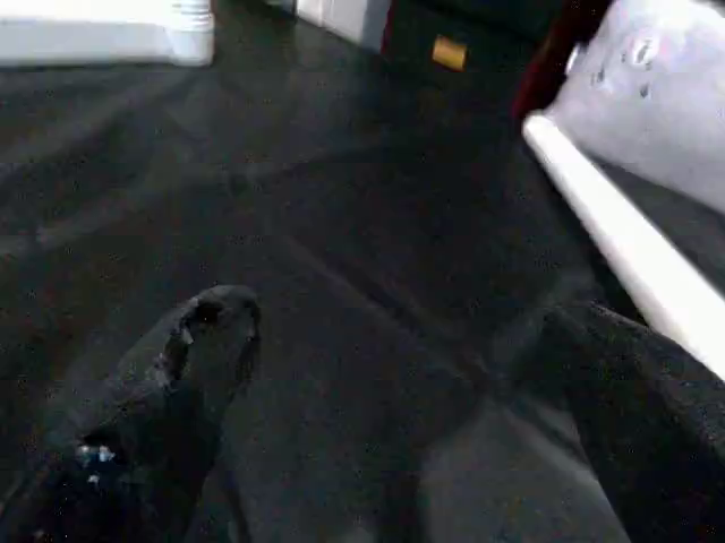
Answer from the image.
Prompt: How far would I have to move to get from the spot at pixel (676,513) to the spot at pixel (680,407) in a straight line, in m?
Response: 0.015

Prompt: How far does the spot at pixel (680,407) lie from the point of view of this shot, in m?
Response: 0.063

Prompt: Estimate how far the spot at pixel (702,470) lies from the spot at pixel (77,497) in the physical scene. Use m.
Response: 0.079

